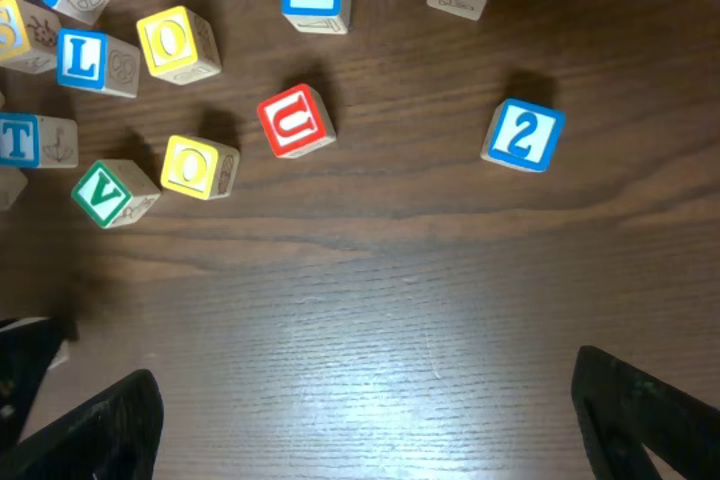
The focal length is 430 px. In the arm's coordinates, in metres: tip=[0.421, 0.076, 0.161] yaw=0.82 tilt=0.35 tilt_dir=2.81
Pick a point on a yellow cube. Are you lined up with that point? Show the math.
Yellow cube: pixel (178, 39)
Where the gripper would land: (396, 266)
Gap right in the image ≈ -0.115 m
Gap up in the image ≈ 0.124 m
Image right, in the arm's axes = (cos(yaw), sin(yaw)) = (cos(0.82), sin(0.82)) = (0.682, 0.731)
Image up, in the arm's axes = (-sin(yaw), cos(yaw)) = (-0.731, 0.682)
Move = gap right · image right + gap up · image up = -0.115 · (0.682, 0.731) + 0.124 · (-0.731, 0.682) = (-0.169, 0.001) m
New position = tip + move = (0.421, 0.076) + (-0.169, 0.001) = (0.252, 0.077) m
Length of the move = √((-0.169)² + 0.001²) = 0.169 m
Lined up (within 0.02 m)? 0.169 ≥ 0.02, so no
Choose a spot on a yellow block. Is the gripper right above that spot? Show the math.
Yellow block: pixel (6, 42)
Where the gripper would land: (396, 266)
Gap right in the image ≈ -0.220 m
Gap up in the image ≈ 0.129 m
Image right, in the arm's axes = (cos(yaw), sin(yaw)) = (cos(0.82), sin(0.82)) = (0.682, 0.731)
Image up, in the arm's axes = (-sin(yaw), cos(yaw)) = (-0.731, 0.682)
Move = gap right · image right + gap up · image up = -0.220 · (0.682, 0.731) + 0.129 · (-0.731, 0.682) = (-0.244, -0.073) m
New position = tip + move = (0.421, 0.076) + (-0.244, -0.073) = (0.177, 0.003) m
Length of the move = √((-0.244)² + (-0.073)²) = 0.255 m
Lined up (within 0.02 m)? 0.255 ≥ 0.02, so no
